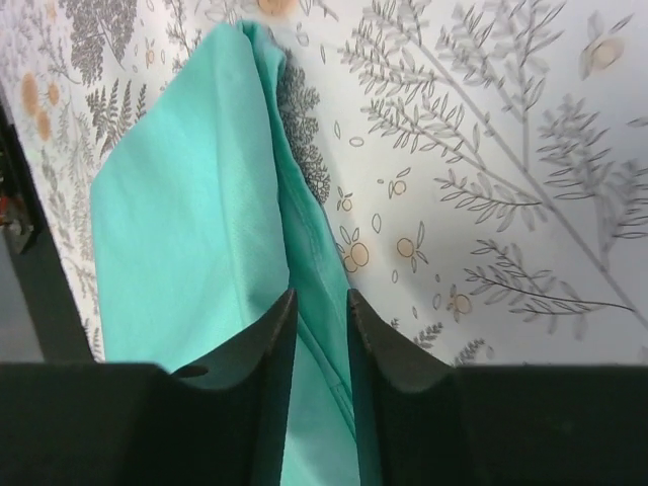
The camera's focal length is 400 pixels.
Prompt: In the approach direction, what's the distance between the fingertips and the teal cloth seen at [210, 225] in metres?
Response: 0.061 m

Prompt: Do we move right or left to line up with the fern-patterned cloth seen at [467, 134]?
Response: Right

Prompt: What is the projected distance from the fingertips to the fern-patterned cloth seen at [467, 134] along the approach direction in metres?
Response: 0.052 m

